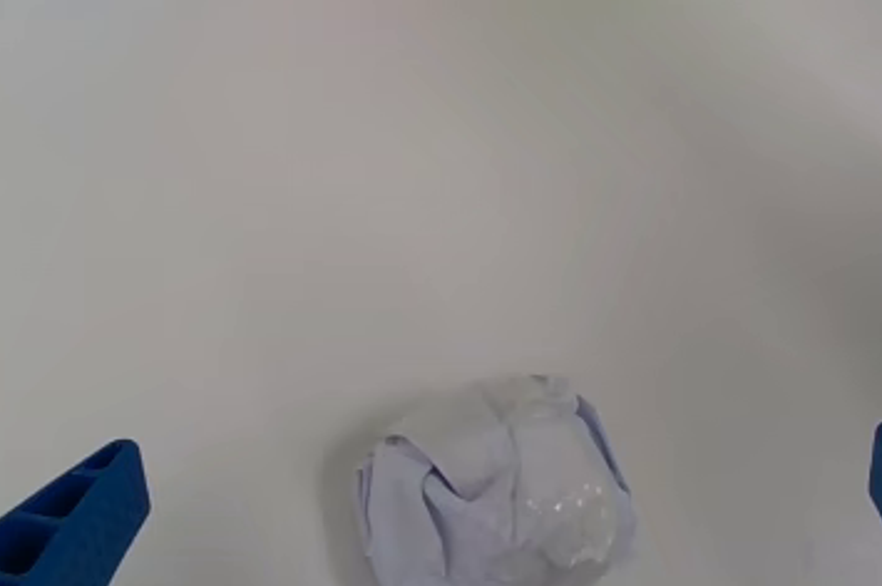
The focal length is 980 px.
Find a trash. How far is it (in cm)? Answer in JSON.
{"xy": [498, 512], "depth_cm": 25.4}
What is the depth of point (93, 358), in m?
0.29
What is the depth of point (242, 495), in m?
0.29
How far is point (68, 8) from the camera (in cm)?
36.2
